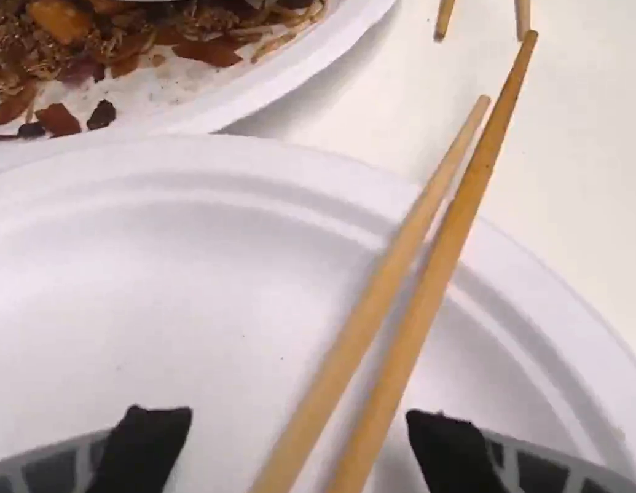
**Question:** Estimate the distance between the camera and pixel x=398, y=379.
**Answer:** The z-distance from the camera to pixel x=398, y=379 is 0.134 m.

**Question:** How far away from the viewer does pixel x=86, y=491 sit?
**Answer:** The photo places pixel x=86, y=491 at a depth of 0.085 m.

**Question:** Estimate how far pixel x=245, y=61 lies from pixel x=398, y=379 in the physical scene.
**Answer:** Between pixel x=398, y=379 and pixel x=245, y=61, the distance is 0.141 m.

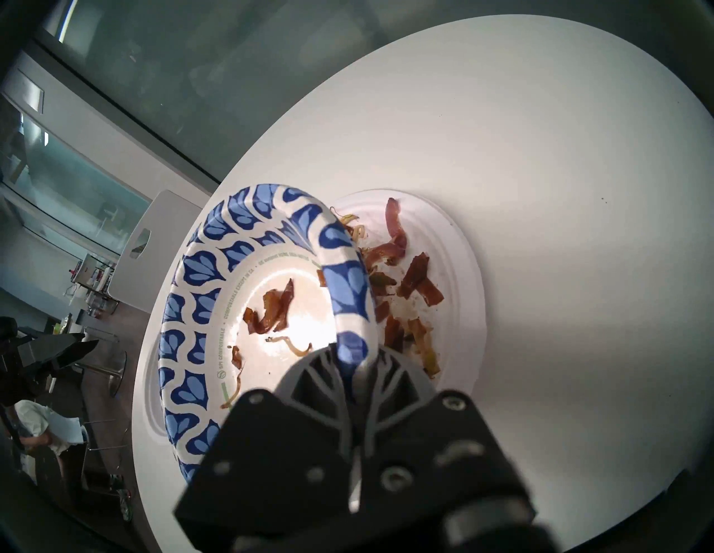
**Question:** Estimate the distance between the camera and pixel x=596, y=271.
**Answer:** The z-distance from the camera to pixel x=596, y=271 is 0.141 m.

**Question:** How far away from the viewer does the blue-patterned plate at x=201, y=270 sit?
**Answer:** The photo places the blue-patterned plate at x=201, y=270 at a depth of 0.185 m.

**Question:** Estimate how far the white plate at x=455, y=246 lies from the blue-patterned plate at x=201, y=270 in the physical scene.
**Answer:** Between the blue-patterned plate at x=201, y=270 and the white plate at x=455, y=246, the distance is 0.177 m.

